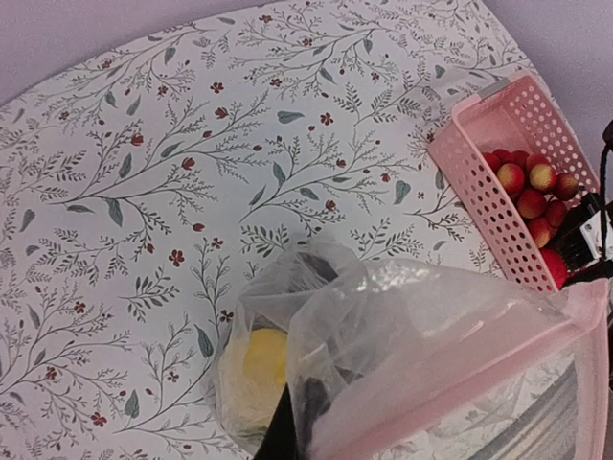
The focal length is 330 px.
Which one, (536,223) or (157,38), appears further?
(157,38)

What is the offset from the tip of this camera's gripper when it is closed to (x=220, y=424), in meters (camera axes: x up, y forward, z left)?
(-0.151, 0.192, 0.085)

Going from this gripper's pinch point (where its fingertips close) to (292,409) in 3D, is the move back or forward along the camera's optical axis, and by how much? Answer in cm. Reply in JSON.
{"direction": "back", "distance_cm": 2.0}

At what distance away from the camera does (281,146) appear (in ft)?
1.20

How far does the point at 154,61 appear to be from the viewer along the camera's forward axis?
1.215ft

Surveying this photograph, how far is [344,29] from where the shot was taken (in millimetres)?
427

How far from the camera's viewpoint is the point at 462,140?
317 millimetres

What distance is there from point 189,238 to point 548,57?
75.2 centimetres

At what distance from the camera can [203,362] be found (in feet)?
0.99

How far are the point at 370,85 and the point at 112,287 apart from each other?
1.313 ft

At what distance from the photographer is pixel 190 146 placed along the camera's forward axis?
0.35m

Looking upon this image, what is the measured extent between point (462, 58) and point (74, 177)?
1.961 feet

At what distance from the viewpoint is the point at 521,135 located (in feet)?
1.39

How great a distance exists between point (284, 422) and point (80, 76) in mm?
490

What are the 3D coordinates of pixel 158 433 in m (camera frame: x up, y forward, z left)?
(-0.219, 0.273, 0.153)

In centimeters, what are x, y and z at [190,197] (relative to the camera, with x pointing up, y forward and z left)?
(3.0, 33.7, 12.2)

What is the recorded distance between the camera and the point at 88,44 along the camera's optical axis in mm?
344

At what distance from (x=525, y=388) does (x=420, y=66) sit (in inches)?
19.32

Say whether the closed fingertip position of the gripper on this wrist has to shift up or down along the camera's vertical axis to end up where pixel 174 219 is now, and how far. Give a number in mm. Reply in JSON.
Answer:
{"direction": "up", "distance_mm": 58}

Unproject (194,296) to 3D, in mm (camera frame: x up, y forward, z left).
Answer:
(-72, 315, 110)

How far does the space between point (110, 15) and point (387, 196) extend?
0.44 metres

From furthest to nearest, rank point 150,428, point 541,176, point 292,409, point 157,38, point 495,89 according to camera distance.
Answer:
point 157,38 → point 495,89 → point 541,176 → point 150,428 → point 292,409

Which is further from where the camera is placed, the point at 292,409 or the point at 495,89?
the point at 495,89

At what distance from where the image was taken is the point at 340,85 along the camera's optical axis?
39.9cm

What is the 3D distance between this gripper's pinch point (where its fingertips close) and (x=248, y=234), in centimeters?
25.4

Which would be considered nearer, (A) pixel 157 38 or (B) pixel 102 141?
(B) pixel 102 141

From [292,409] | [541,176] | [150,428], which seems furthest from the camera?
[541,176]
